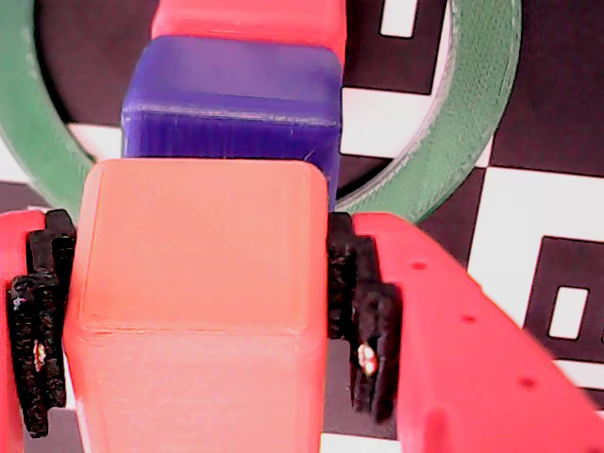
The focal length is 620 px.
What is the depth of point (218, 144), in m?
0.14
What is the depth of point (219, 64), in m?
0.14
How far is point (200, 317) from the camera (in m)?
0.10
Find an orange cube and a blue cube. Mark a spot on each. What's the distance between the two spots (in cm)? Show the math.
Orange cube: at (195, 337), depth: about 10.1 cm
Blue cube: at (210, 98), depth: about 13.7 cm
Gap across the image: about 4.7 cm
Depth gap = 13.7 - 10.1 = 3.6 cm
Straight-line distance = sqrt(gap across the image^2 + depth gap^2) = sqrt(4.7^2 + 3.6^2) = 5.9 cm
